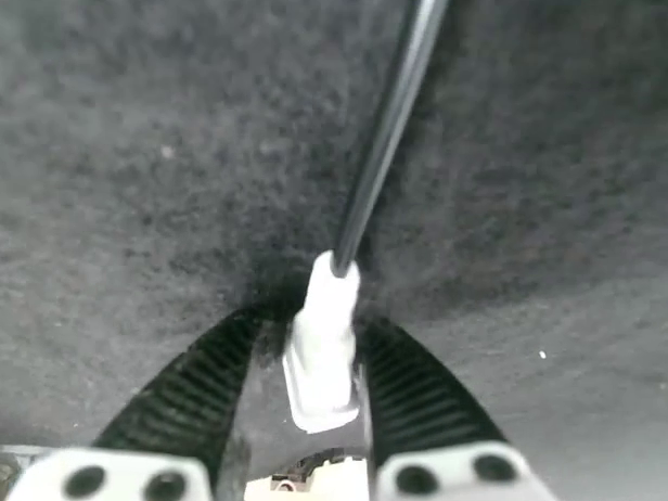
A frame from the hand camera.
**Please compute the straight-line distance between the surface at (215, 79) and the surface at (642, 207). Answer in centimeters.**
About 7.6 centimeters.

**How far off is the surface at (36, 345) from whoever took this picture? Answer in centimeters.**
About 15.7 centimeters.

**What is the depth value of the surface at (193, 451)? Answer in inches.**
About 3.2 inches.

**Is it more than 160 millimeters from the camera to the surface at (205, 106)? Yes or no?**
No.

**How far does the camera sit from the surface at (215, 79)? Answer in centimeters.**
About 7.3 centimeters.

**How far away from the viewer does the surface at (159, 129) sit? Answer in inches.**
About 3.2 inches.

